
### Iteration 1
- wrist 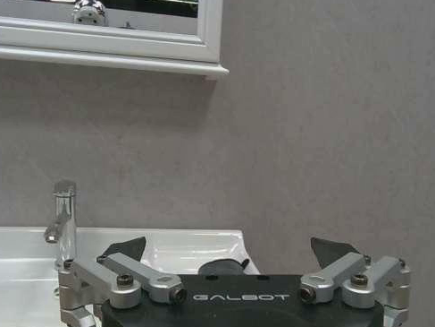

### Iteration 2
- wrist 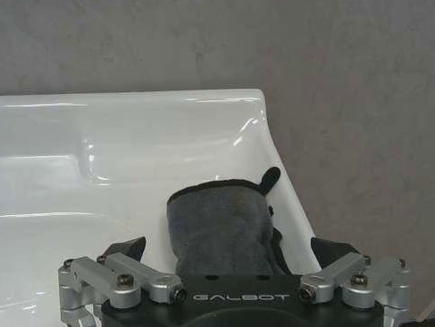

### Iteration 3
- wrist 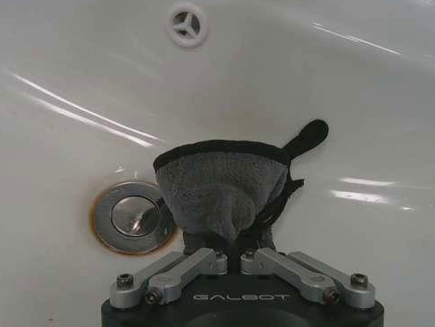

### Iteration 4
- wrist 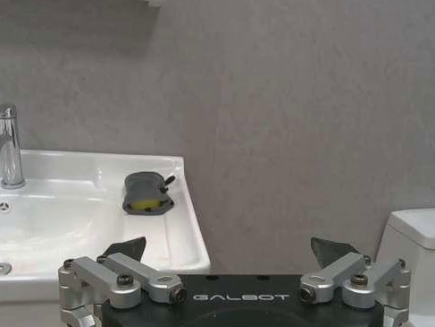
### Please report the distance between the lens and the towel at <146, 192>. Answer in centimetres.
74.0 centimeters

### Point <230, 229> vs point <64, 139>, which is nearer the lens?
point <64, 139>

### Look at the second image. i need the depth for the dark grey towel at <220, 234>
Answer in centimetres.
27.6 centimeters

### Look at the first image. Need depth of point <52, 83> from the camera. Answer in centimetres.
77.0 centimeters

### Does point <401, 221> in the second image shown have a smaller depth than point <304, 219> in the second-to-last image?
no

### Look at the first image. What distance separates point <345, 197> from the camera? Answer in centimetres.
94.2 centimeters

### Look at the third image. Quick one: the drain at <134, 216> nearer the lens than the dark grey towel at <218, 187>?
no

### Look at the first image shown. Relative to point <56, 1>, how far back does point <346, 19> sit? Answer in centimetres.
18.4 centimeters

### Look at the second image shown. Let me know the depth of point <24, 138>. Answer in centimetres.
40.0 centimeters

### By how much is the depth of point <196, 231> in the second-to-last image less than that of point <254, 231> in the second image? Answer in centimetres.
8.1 centimeters

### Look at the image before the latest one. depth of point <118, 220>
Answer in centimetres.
26.0 centimeters

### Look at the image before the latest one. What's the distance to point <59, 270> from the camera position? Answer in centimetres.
23.6 centimeters

